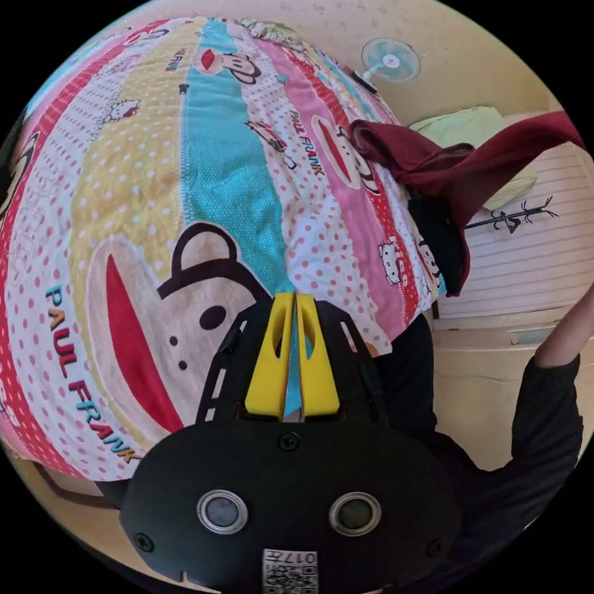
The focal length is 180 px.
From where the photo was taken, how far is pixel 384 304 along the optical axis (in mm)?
316

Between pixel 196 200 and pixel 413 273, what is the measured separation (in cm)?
50.1

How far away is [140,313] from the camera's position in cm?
12.7

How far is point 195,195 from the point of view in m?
0.163

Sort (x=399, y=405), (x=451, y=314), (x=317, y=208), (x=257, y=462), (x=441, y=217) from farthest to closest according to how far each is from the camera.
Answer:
(x=451, y=314) > (x=441, y=217) > (x=399, y=405) > (x=317, y=208) > (x=257, y=462)

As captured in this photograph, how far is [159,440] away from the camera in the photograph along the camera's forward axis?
11.7 cm

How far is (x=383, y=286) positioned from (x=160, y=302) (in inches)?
13.46

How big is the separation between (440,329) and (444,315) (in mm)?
229

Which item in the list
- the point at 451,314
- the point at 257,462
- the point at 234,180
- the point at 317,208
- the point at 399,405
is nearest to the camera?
the point at 257,462

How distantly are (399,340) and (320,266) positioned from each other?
0.414m

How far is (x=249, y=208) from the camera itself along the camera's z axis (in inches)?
7.96

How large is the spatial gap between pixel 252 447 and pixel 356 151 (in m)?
0.575

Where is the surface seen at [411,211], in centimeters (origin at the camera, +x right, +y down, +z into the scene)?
(41.3, -30.9, 54.9)

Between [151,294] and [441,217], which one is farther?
[441,217]

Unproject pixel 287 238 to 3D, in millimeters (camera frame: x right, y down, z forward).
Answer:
(-12, -76, 233)

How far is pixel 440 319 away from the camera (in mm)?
2394

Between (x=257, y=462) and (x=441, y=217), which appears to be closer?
(x=257, y=462)

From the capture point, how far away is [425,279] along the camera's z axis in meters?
0.490

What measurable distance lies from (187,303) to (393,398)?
0.559 m

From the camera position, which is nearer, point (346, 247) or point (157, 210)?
point (157, 210)

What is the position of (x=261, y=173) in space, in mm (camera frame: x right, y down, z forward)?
(-49, -171, 219)

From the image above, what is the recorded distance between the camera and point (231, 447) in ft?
0.140

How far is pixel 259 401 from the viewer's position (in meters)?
0.062
